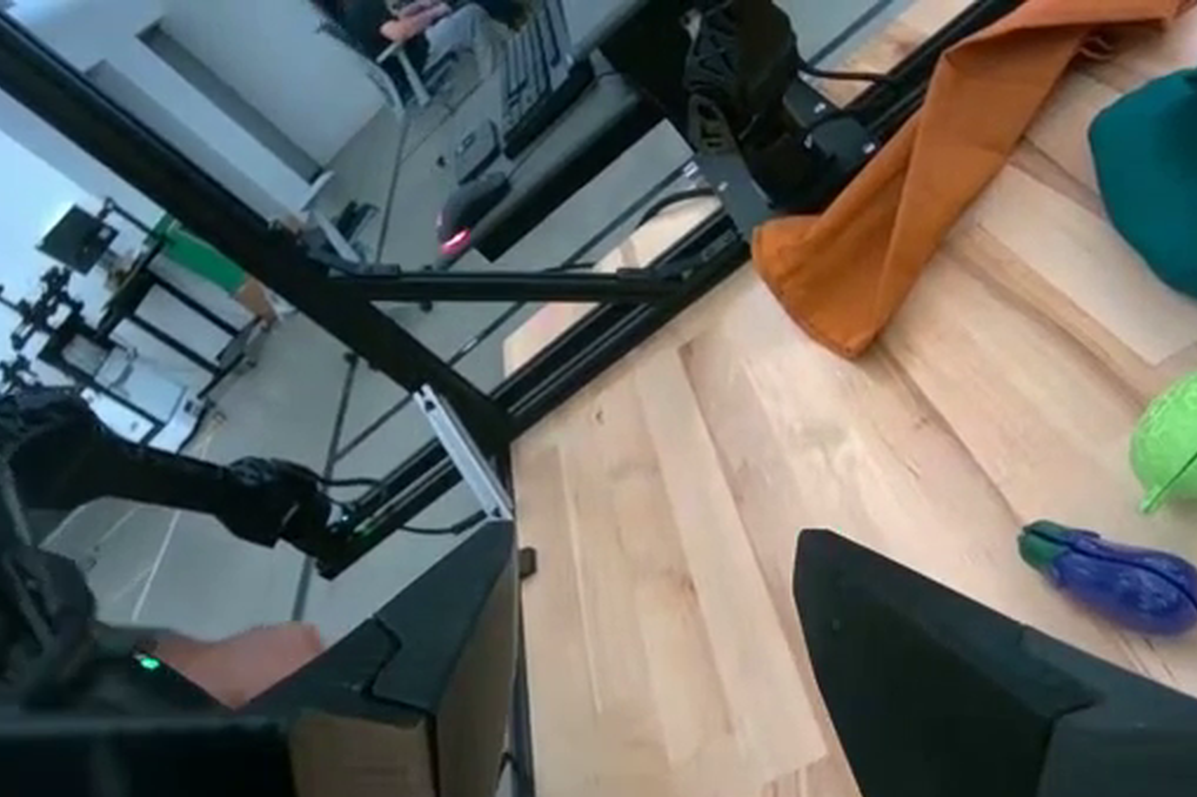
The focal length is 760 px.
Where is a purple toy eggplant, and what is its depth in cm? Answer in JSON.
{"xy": [1134, 584], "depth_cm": 30.7}
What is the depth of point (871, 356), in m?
0.51
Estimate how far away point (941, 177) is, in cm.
51.2
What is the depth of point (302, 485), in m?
0.81
